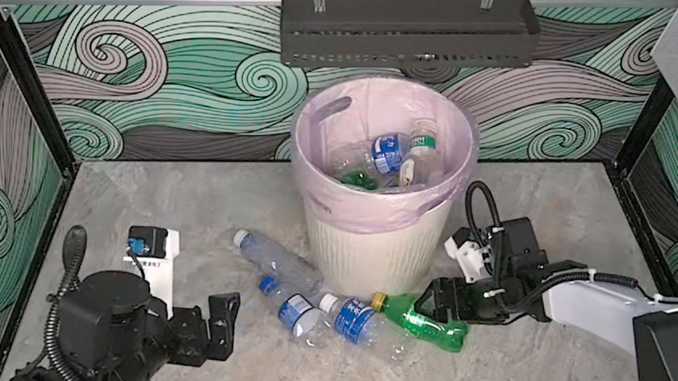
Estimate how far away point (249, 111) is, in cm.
117.0
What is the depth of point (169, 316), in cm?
59.1
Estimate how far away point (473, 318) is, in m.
0.863
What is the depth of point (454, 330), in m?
0.922
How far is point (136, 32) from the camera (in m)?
1.051
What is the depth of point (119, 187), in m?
1.195
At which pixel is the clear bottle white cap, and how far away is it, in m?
(274, 259), 1.025 m
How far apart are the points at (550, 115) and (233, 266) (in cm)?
70.2
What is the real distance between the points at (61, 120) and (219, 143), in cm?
31.9
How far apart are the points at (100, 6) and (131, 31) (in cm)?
6.3
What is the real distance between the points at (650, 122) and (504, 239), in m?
0.588
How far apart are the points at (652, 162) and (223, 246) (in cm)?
86.5
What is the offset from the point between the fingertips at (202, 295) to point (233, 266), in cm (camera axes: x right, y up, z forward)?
-1.8, -0.1, 37.2
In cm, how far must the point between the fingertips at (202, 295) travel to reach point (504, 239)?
40.4
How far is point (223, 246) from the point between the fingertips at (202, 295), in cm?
40.8
